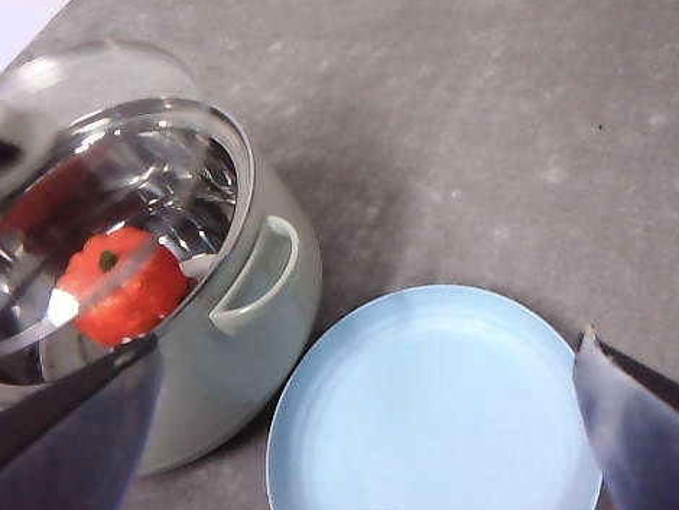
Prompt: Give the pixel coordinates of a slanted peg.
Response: no slanted peg in this image

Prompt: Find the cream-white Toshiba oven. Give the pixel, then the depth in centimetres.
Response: no cream-white Toshiba oven visible

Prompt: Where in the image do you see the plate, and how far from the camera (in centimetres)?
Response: x=431, y=435, 40 centimeters

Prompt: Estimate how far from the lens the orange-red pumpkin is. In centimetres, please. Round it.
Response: ~43 centimeters

